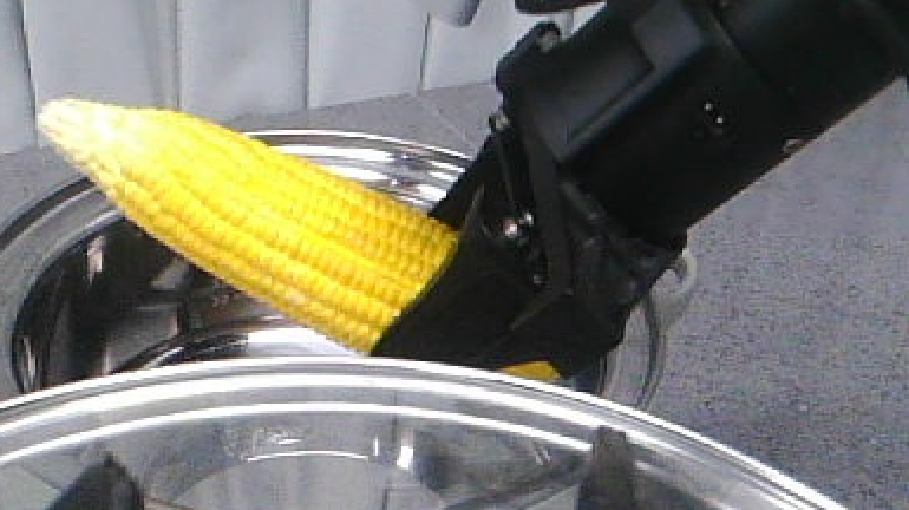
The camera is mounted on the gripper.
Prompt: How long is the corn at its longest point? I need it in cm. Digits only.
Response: 14.1

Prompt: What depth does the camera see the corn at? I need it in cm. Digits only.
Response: 35.7

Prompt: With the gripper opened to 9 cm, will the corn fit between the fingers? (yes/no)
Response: Yes.

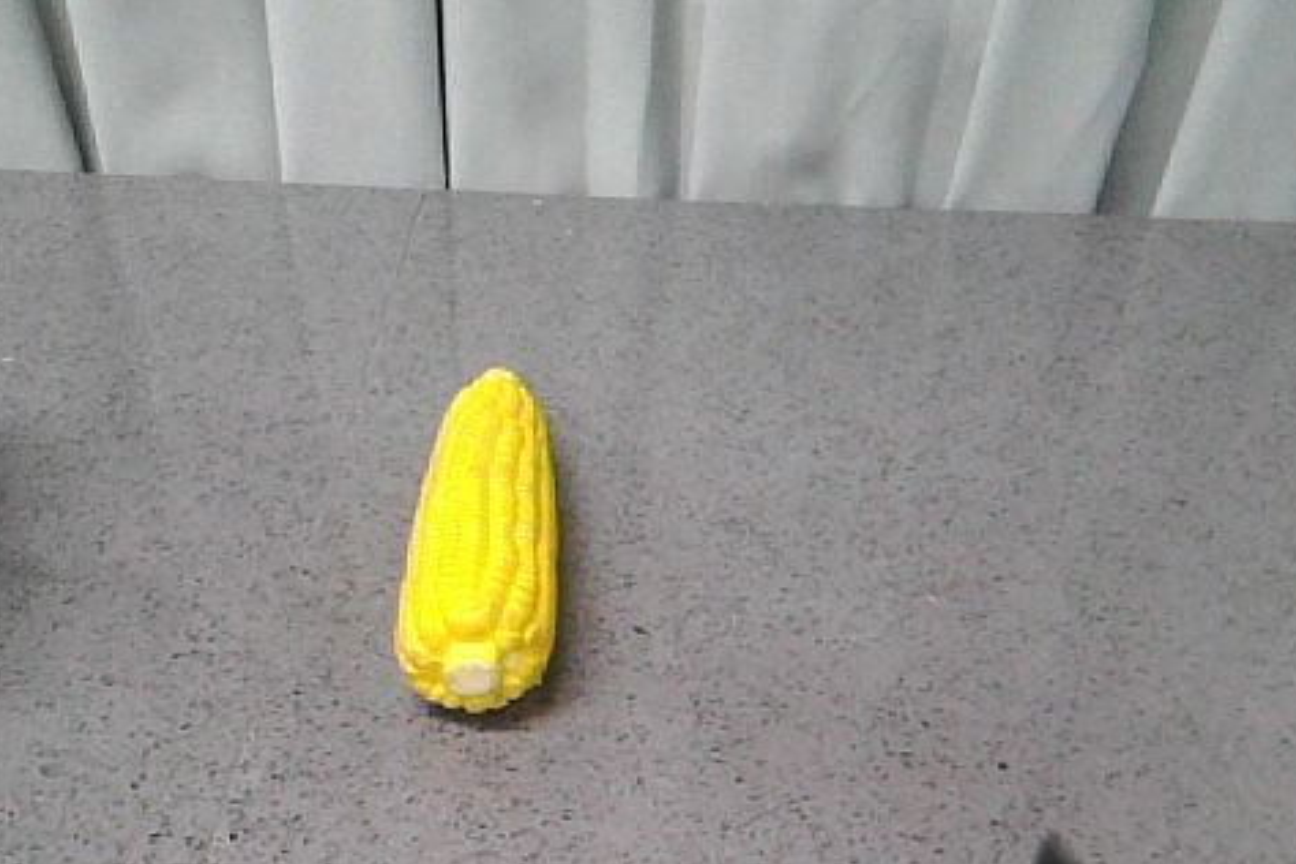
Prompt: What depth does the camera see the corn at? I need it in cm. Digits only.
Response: 40.3

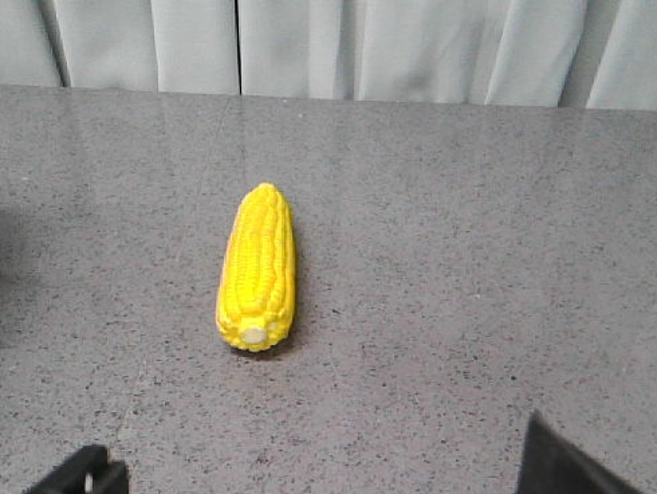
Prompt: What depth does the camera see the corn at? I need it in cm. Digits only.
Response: 40.3

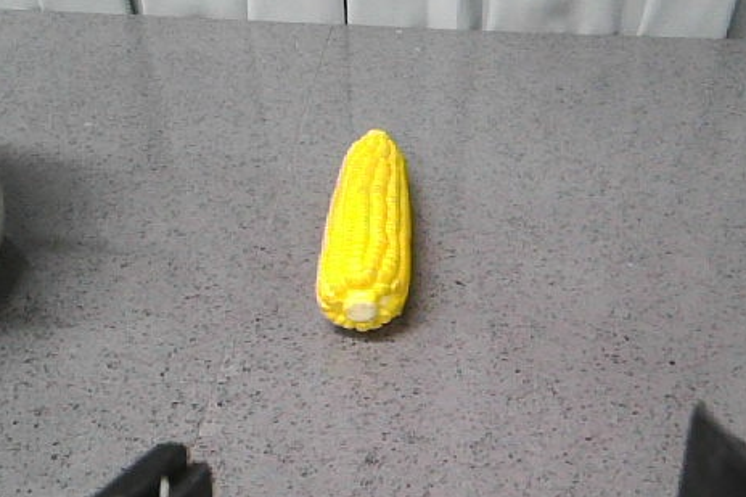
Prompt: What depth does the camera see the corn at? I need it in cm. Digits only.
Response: 41.3

